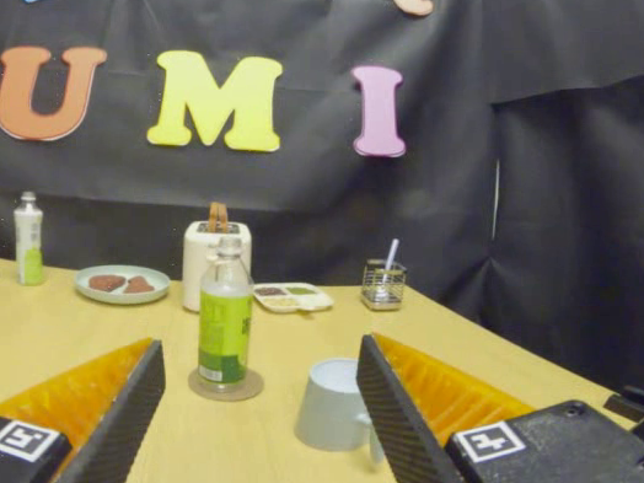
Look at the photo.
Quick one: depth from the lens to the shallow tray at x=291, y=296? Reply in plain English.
81cm.
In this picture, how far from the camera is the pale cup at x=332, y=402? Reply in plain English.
I'd say 32cm.
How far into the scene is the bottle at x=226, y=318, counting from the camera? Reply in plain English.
I'd say 43cm.
